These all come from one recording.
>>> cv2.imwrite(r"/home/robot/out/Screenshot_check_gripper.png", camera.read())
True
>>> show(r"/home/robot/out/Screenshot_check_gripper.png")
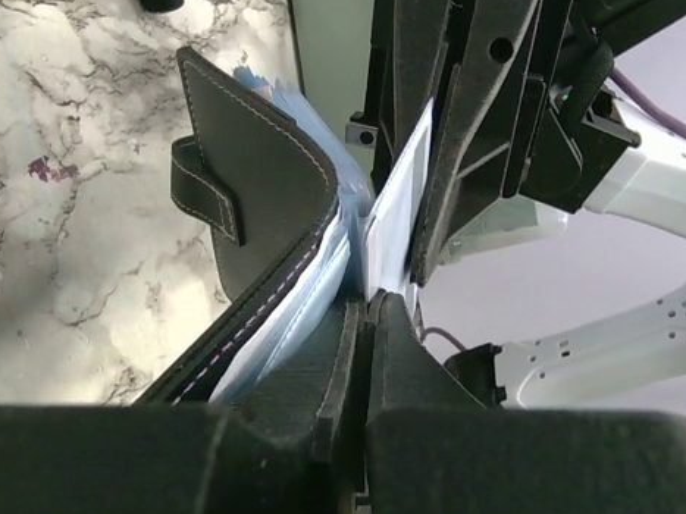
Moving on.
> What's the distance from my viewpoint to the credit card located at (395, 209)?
Measured from the camera, the credit card located at (395, 209) is 14.5 cm away.
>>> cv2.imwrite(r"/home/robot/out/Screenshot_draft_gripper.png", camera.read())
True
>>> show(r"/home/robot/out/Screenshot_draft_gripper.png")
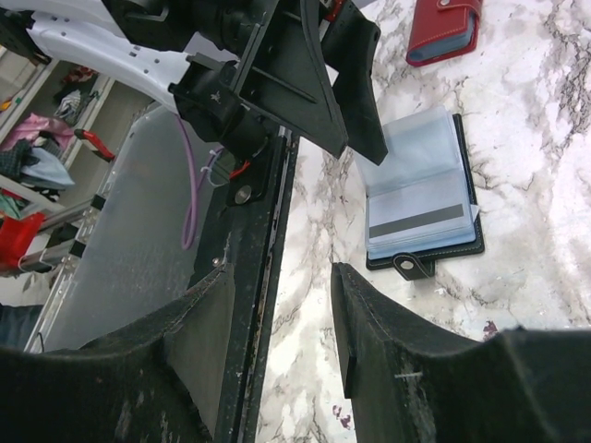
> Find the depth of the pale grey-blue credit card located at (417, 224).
The pale grey-blue credit card located at (417, 224) lies at roughly 32.0 cm from the camera.
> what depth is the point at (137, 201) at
In camera coordinates, the point at (137, 201) has a depth of 72.3 cm.
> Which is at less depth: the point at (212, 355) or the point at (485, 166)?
Of the two, the point at (212, 355) and the point at (485, 166), the one nearest the camera is the point at (212, 355).
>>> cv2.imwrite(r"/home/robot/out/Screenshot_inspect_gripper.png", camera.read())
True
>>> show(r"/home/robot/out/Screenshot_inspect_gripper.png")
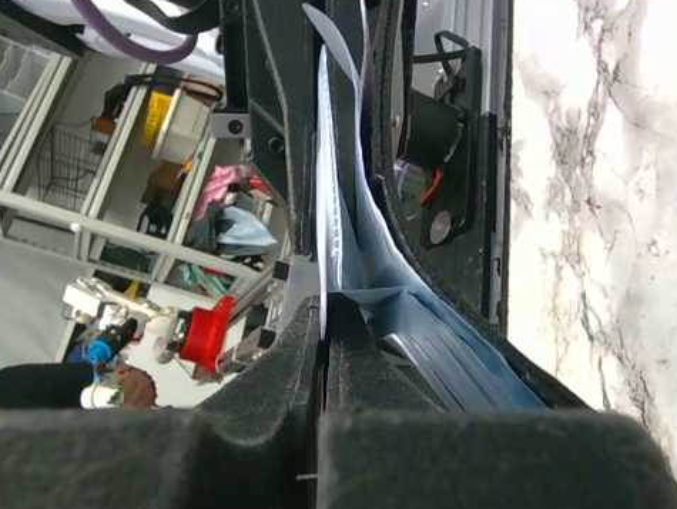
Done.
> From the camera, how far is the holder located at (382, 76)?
The distance between the camera and the holder located at (382, 76) comes out to 15.3 cm.
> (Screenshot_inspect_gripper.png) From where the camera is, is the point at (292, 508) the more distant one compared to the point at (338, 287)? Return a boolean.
False
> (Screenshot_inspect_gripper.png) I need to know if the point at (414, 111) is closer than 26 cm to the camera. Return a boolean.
False
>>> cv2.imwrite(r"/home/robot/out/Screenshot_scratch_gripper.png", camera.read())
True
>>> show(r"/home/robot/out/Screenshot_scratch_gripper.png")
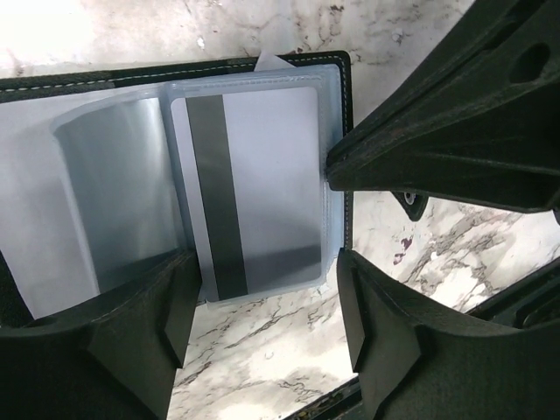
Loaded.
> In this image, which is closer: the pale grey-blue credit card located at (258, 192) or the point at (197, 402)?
Between the pale grey-blue credit card located at (258, 192) and the point at (197, 402), the one that comes first in depth is the pale grey-blue credit card located at (258, 192).
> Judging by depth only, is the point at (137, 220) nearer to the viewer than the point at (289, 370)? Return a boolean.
True
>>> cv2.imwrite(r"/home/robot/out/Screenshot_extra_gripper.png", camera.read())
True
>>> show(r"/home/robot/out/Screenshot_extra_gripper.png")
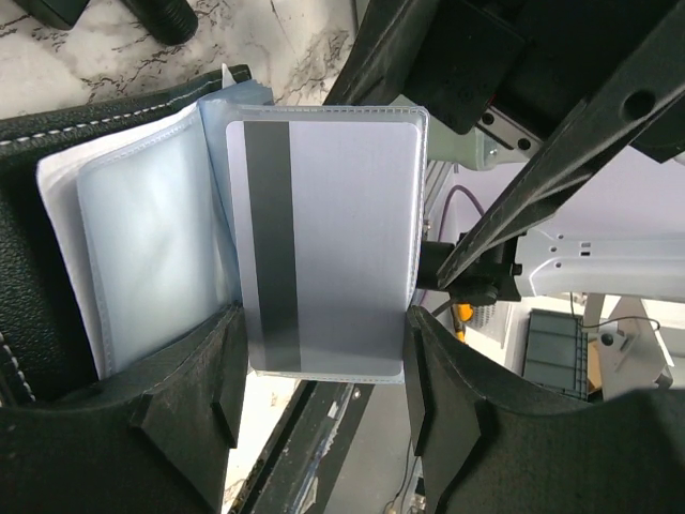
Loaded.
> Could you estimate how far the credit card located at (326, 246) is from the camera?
In this image, the depth of the credit card located at (326, 246) is roughly 12.9 cm.
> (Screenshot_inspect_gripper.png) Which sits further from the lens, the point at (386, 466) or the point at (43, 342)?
Comparing the point at (386, 466) and the point at (43, 342), the more distant object is the point at (43, 342).
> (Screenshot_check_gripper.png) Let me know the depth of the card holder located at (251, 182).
From the look of it, the card holder located at (251, 182) is 15.7 cm from the camera.
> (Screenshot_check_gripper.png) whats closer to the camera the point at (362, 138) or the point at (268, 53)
Of the two, the point at (362, 138) and the point at (268, 53), the one nearest the camera is the point at (362, 138).
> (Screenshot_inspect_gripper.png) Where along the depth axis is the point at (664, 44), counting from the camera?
The point at (664, 44) is at a depth of 31.1 cm.
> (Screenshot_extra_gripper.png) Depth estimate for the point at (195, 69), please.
Measured from the camera, the point at (195, 69) is 21.2 cm away.
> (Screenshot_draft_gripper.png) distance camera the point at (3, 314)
The camera depth at the point at (3, 314) is 97.9 cm.
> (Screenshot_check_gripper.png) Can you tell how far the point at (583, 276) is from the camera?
The range from the camera to the point at (583, 276) is 79.2 cm.
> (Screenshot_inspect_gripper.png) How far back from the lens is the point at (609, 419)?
Along the camera's viewing axis, the point at (609, 419) is 3.3 cm out.
